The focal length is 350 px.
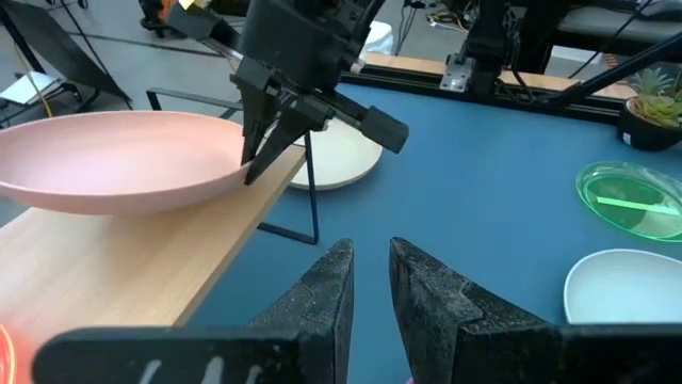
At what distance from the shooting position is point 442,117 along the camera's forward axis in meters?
0.665

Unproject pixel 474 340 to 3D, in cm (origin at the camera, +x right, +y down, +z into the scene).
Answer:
(2.0, 2.2, 5.3)

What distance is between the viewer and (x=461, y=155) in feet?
1.891

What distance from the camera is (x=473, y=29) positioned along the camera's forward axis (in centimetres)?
62.0

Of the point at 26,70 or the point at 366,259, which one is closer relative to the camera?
the point at 366,259

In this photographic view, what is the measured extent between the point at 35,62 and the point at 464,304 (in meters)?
3.579

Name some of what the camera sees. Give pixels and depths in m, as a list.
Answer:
- shelf [128, 267]: 0.259 m
- pink plate [117, 160]: 0.293 m

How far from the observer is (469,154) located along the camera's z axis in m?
0.578

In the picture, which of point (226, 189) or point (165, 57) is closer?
point (226, 189)

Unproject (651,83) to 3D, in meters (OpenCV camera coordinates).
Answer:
(0.504, -0.184, 0.560)

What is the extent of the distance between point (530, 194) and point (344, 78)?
466 mm

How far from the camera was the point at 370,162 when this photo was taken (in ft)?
1.747

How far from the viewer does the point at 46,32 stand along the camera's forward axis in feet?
6.831

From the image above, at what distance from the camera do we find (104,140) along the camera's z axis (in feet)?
0.998

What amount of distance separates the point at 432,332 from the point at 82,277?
281 millimetres

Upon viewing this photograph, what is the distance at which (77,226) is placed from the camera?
0.953 feet

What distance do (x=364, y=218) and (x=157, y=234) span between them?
0.886ft

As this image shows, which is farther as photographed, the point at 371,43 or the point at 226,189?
the point at 371,43
